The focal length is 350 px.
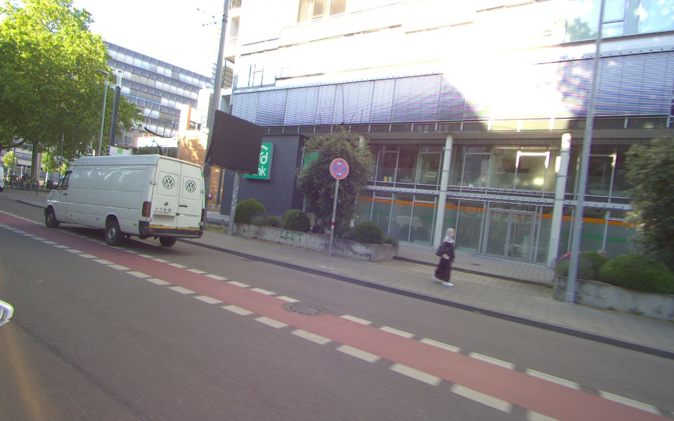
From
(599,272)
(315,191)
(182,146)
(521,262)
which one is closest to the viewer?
(599,272)

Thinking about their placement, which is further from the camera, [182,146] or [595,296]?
[182,146]

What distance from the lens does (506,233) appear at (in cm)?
1878

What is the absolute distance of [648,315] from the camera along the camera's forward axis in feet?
27.6

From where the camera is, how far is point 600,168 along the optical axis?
21238 millimetres

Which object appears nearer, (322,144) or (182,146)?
(322,144)

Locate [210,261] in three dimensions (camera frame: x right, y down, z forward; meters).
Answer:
(-3.64, 1.13, 9.87)

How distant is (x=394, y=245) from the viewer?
45.5ft

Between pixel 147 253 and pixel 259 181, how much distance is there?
55.2 feet

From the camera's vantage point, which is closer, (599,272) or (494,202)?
(599,272)

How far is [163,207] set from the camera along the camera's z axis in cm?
906

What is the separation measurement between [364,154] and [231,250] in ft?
20.4

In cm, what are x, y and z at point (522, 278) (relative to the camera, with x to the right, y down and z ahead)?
(649, 198, 1225)

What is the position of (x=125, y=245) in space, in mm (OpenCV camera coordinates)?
(-5822, 683, 9475)

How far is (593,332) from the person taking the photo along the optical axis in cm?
675

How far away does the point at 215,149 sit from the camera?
45.3 ft

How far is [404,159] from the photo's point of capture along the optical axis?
27801 millimetres

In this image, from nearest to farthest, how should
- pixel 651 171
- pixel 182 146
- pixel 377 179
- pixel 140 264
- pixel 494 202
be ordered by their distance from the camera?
pixel 140 264, pixel 651 171, pixel 494 202, pixel 377 179, pixel 182 146

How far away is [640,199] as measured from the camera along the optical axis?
30.1 ft

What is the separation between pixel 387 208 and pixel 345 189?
9.43 meters

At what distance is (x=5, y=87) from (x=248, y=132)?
3143cm

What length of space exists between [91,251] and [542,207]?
19306 mm

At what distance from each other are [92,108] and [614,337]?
141ft
